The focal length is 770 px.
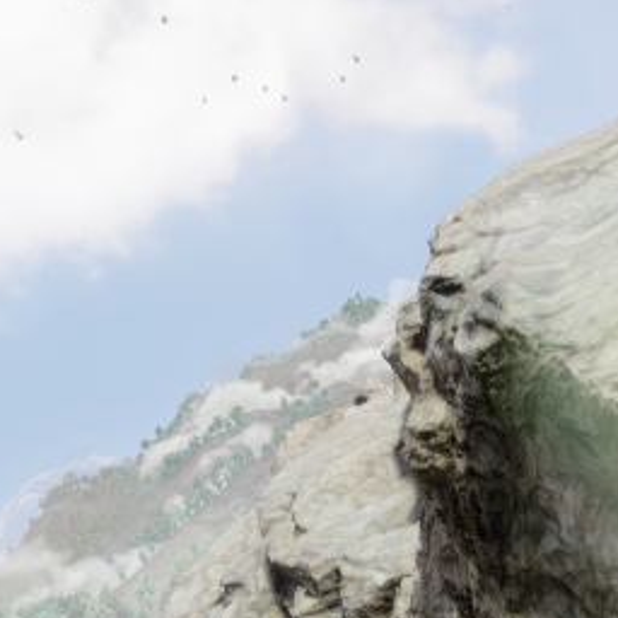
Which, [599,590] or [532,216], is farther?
[532,216]

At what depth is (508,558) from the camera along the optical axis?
3350 mm

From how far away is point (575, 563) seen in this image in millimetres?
2810

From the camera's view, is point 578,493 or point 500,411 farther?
point 500,411

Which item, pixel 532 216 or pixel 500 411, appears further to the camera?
pixel 532 216

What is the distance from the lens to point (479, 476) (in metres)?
3.34

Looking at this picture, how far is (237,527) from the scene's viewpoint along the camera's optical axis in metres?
10.7

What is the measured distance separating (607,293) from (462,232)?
1.38 metres

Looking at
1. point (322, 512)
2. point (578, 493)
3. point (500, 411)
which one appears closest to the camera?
point (578, 493)

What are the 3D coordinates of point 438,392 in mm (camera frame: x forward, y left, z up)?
(3643, -625, -374)

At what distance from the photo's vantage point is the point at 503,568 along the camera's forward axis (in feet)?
11.2

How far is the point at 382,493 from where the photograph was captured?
6.94 m

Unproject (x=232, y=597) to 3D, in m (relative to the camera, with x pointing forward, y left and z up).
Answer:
(8.39, 0.62, -2.73)

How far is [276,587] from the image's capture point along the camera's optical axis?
7.93 meters

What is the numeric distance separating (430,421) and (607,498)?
123cm

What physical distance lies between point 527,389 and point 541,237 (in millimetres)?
742

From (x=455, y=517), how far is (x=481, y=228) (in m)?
1.35

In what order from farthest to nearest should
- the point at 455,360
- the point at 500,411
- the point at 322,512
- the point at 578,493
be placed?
the point at 322,512
the point at 455,360
the point at 500,411
the point at 578,493

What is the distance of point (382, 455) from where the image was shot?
7.22m

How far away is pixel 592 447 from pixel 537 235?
3.26ft

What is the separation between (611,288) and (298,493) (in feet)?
19.6

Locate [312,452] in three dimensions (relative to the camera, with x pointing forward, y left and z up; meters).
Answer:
(8.97, -0.14, -1.51)

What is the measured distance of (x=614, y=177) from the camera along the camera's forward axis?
323cm
